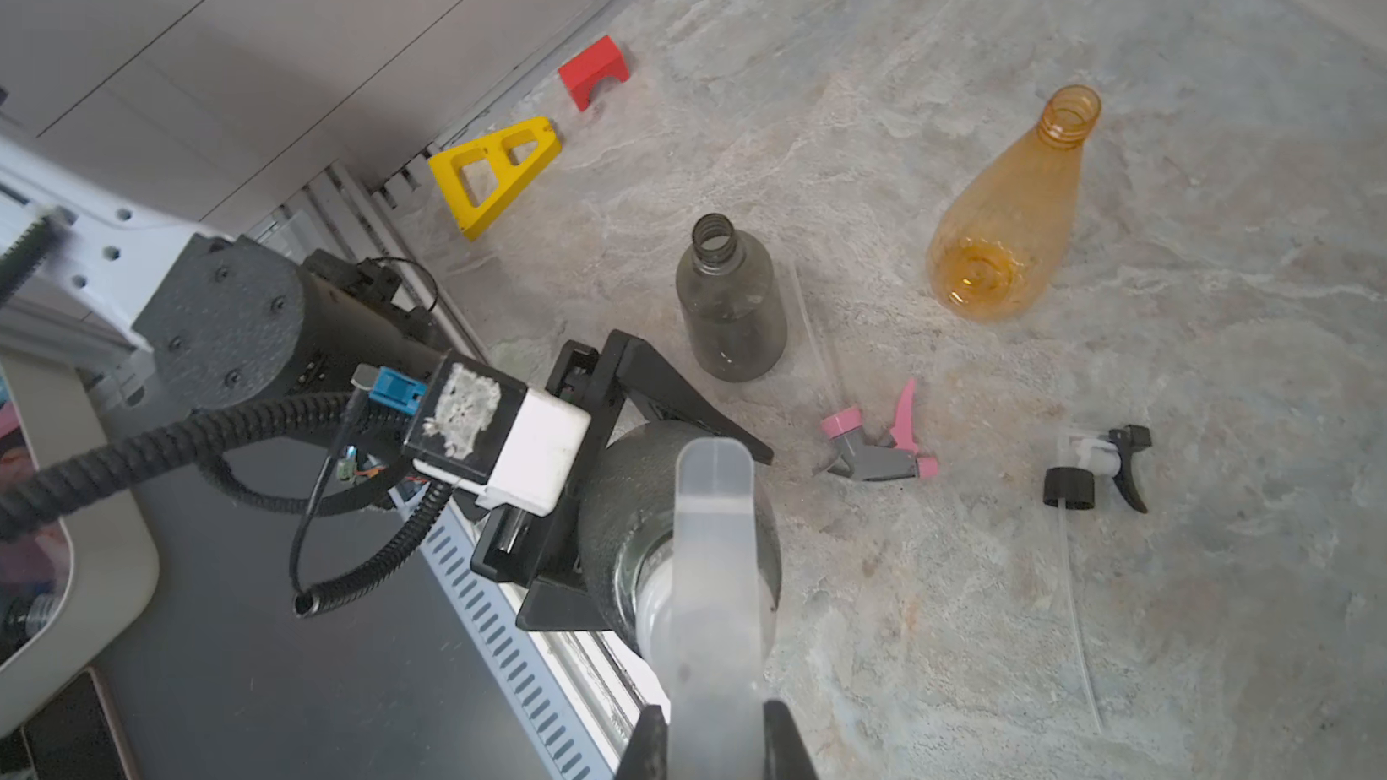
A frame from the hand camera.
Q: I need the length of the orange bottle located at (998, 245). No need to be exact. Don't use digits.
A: Eighteen centimetres
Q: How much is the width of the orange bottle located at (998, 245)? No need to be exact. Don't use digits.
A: Seven centimetres
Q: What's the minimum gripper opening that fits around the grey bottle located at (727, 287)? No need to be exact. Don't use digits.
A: Seven centimetres
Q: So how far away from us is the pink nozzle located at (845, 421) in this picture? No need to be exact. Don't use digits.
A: Forty-four centimetres
